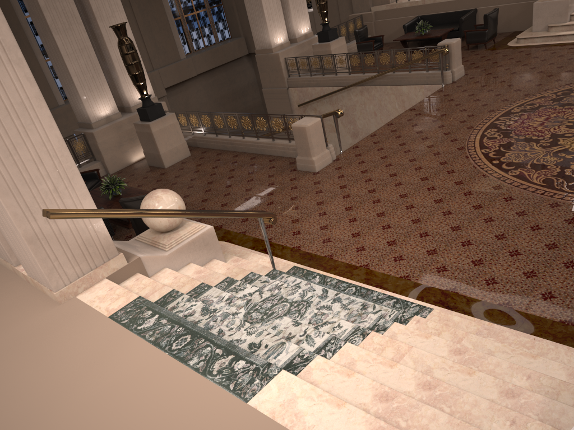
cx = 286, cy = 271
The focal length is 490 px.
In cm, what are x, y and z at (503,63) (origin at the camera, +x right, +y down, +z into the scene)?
(495, -476, 1129)

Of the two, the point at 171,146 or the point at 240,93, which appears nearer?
the point at 171,146

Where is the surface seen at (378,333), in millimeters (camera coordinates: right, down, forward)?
(715, 487, 3851)

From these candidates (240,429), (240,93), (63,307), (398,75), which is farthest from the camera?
(240,93)

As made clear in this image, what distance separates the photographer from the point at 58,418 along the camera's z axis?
330 centimetres

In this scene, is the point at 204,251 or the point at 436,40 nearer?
the point at 204,251

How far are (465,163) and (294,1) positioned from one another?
30.6 ft

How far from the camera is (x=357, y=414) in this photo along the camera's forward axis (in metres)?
2.77

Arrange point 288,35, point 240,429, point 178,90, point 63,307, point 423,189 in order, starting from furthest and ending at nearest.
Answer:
point 178,90, point 288,35, point 423,189, point 63,307, point 240,429

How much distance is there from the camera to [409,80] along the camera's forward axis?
11.5m

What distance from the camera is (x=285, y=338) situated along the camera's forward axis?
3865 millimetres

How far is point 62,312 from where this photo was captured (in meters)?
4.46

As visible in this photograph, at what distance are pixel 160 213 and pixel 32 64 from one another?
47.9 feet

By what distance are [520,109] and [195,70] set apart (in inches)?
561

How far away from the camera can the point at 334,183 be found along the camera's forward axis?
786cm

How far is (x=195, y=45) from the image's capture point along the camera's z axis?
66.6 feet

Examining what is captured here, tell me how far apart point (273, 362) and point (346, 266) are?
2.56m

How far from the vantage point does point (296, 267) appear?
5.75 m

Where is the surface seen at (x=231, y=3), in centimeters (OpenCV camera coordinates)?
(-228, -1109, 2038)

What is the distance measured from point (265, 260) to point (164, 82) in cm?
1503

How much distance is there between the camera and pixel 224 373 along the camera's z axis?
3.30m

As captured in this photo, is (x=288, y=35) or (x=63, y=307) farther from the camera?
(x=288, y=35)

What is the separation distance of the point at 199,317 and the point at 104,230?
4.61 feet
